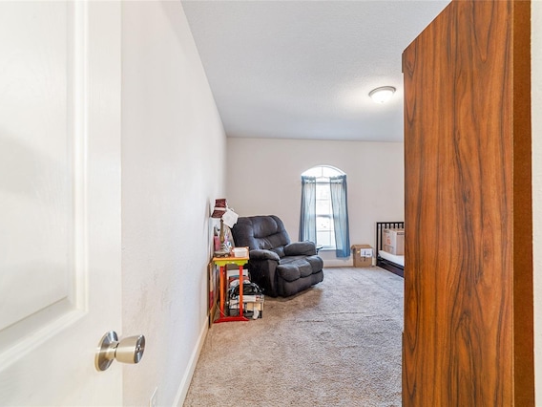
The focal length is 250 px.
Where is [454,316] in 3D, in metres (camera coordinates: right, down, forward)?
(0.68, 0.41, 0.91)

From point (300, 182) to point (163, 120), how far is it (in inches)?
149

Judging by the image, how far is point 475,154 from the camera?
82 centimetres

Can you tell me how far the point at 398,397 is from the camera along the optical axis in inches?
61.9

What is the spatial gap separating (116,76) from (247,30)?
5.04 feet

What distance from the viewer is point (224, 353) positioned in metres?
2.05

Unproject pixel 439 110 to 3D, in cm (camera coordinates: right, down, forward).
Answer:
(67, -37, 98)

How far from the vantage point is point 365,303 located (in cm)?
309

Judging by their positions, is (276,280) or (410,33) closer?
(410,33)

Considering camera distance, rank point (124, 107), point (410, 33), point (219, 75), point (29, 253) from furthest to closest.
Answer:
point (219, 75), point (410, 33), point (124, 107), point (29, 253)

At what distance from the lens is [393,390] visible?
164 centimetres

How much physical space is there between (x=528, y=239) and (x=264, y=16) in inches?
70.9

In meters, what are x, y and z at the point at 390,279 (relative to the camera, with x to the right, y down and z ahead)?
(1.94, 1.22, 4.02)

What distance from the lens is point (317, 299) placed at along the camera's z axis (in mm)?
3225

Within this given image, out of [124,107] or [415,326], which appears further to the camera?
[415,326]

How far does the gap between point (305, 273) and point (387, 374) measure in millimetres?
1652

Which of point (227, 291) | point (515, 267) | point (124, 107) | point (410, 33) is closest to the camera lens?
point (515, 267)

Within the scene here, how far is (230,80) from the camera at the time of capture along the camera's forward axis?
2523 millimetres

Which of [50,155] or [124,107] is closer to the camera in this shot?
[50,155]

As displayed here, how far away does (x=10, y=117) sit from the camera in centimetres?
32

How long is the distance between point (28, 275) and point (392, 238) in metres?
5.00

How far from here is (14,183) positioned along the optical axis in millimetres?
329

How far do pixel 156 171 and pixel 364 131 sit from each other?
3950mm
